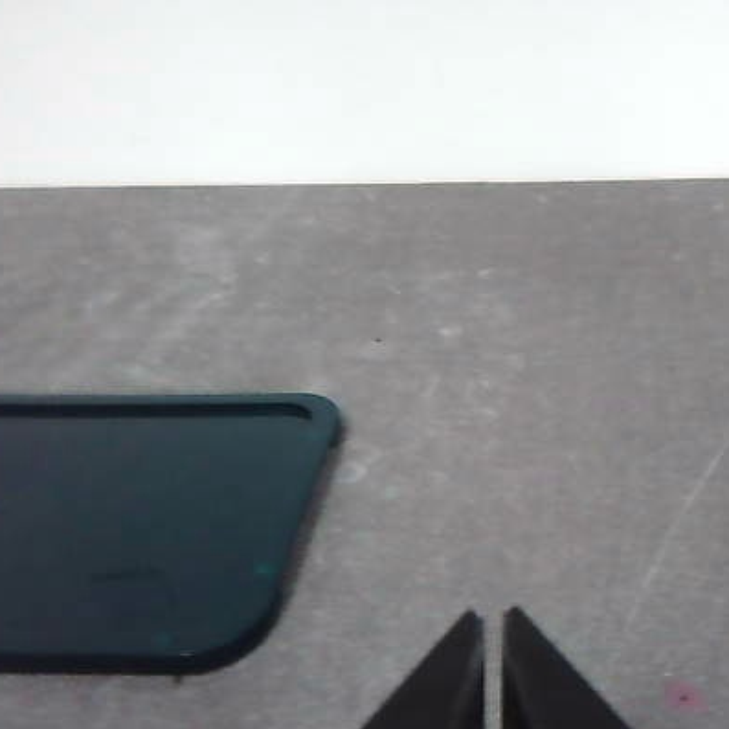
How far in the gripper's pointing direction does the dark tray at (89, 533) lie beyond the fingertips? Approximately 18.2cm
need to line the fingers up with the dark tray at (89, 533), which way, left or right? Left
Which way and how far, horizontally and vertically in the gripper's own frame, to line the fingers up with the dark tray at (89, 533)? Left 15.4cm, then down 7.8cm
